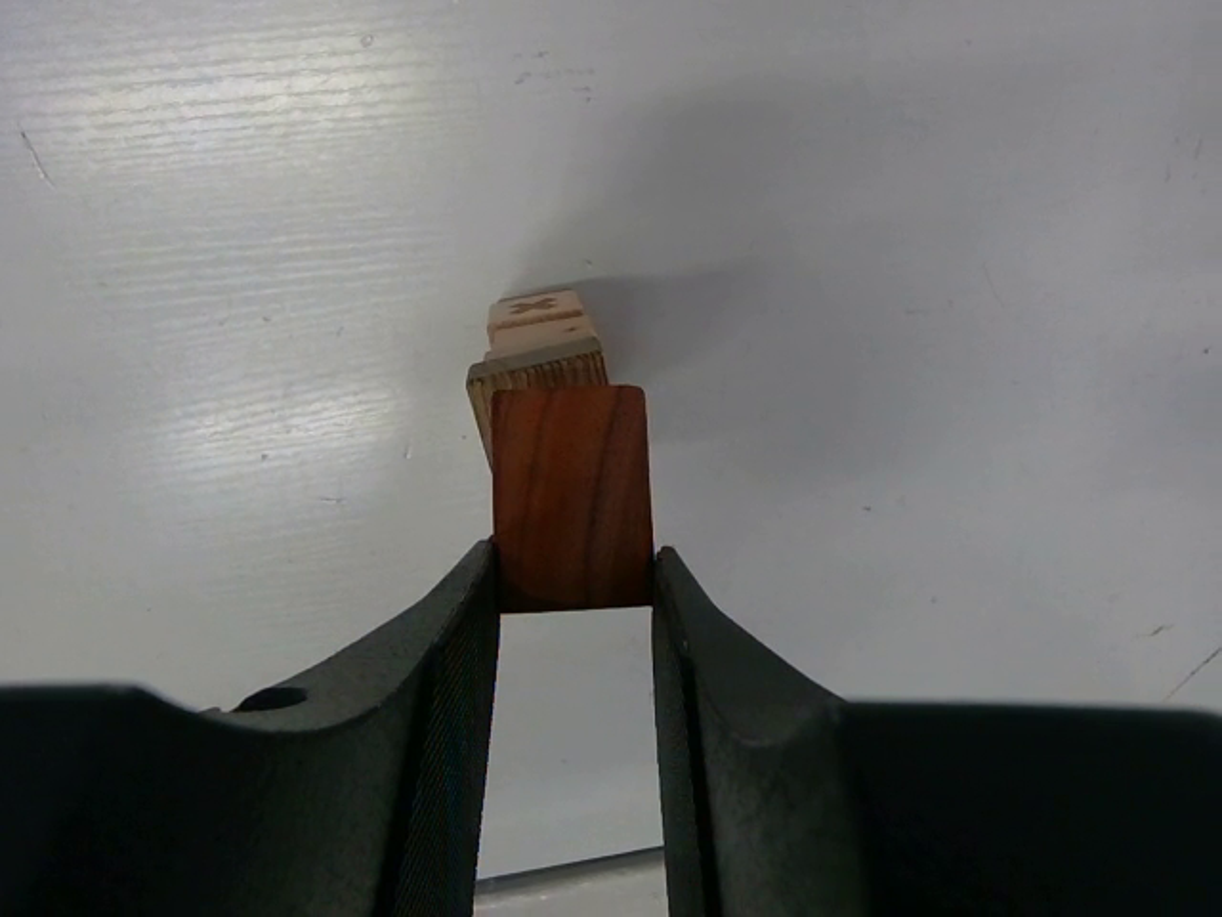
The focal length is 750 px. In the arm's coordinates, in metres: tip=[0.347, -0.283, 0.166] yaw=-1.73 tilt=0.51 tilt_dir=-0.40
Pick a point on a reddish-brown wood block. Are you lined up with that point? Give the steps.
Reddish-brown wood block: pixel (573, 497)
Where the gripper would land: (578, 552)
Error right in the image ≈ 0.000 m
Error up in the image ≈ 0.009 m
Image right, in the arm's axes = (cos(yaw), sin(yaw)) = (cos(-1.73), sin(-1.73)) = (-0.159, -0.987)
Image up, in the arm's axes = (-sin(yaw), cos(yaw)) = (0.987, -0.159)
Move = error right × image right + error up × image up = 0.000 × (-0.159, -0.987) + 0.009 × (0.987, -0.159) = (0.009, -0.001) m
New position = tip + move = (0.347, -0.283) + (0.009, -0.001) = (0.356, -0.284) m
Length of the move = √(0.009² + (-0.001)²) = 0.009 m
Lined up (within 0.02 m)? 0.009 < 0.02, so yes
